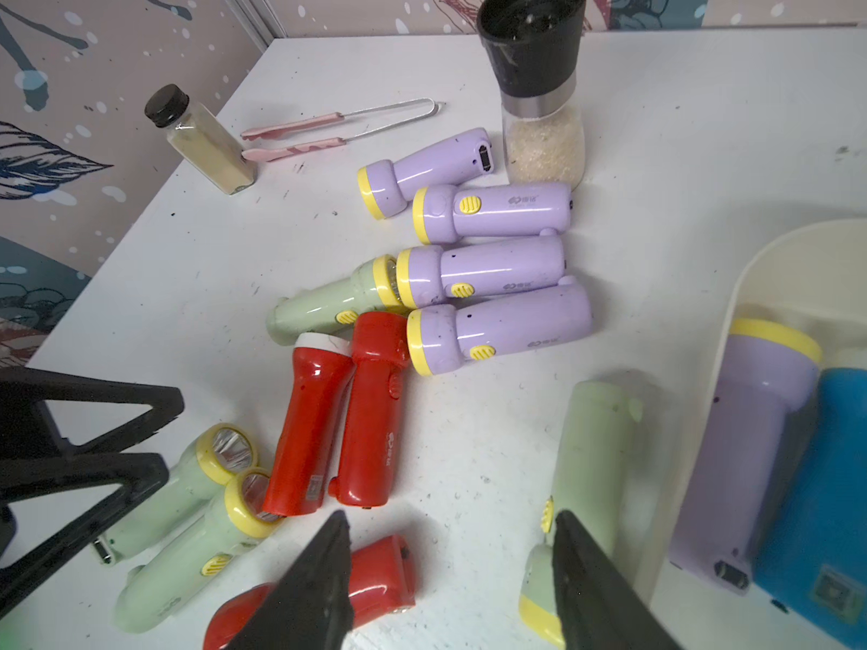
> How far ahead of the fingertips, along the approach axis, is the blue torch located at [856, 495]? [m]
0.048 m in the pointing direction.
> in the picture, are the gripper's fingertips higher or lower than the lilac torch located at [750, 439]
The gripper's fingertips are lower in the picture.
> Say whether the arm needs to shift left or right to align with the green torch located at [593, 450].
I'm going with right.
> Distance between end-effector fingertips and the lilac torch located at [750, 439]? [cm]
My estimate: 16.4 cm.
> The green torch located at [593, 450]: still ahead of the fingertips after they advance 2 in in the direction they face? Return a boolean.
true
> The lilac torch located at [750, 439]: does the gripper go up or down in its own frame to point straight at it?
It's down.
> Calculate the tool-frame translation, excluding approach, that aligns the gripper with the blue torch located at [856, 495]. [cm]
In the gripper frame, pointing the fingers straight at the blue torch located at [856, 495] calls for a shift of 17.4 cm to the right and 4.5 cm down.
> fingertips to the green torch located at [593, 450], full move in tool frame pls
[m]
It's 0.074 m to the right, 0.056 m down and 0.084 m forward in the gripper's frame.
